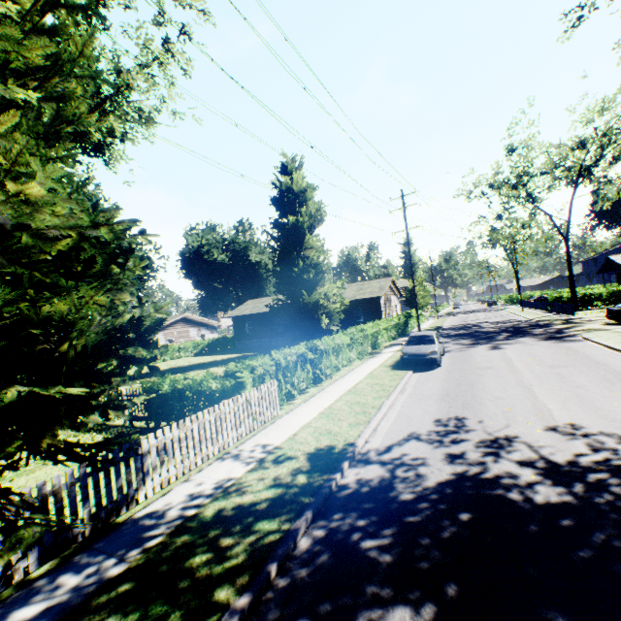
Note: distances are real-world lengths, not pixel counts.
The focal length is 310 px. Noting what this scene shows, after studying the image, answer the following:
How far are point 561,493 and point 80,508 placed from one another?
903 centimetres

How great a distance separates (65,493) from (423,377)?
12743 millimetres

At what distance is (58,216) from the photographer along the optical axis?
4531mm

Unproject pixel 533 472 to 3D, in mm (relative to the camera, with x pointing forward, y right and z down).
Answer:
(5758, 4129, 2996)

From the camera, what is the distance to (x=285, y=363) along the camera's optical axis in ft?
39.6

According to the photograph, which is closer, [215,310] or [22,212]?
[22,212]

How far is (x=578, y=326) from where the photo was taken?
23.7 metres

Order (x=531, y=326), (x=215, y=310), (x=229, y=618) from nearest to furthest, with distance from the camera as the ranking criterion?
(x=229, y=618) → (x=531, y=326) → (x=215, y=310)

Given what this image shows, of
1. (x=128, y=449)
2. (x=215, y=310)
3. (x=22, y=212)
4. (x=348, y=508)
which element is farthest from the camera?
(x=215, y=310)

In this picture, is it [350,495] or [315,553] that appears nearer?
[315,553]

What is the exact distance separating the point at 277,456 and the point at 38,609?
14.6ft

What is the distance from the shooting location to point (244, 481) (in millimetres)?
6500

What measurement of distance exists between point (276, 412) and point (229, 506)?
16.7ft

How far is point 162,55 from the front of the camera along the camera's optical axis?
15.2 meters

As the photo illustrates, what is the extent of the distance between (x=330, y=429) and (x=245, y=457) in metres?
2.46

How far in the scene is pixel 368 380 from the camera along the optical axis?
14180mm

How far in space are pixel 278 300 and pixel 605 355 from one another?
2695cm

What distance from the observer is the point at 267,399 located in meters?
10.4

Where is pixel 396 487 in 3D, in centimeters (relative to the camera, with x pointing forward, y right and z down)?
(582, 161, 332)

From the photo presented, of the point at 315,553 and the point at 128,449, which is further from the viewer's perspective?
the point at 128,449

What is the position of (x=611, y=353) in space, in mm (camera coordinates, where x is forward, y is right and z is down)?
(14180, 13759, 1972)

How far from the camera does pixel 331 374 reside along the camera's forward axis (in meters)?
16.0

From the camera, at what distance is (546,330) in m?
23.9
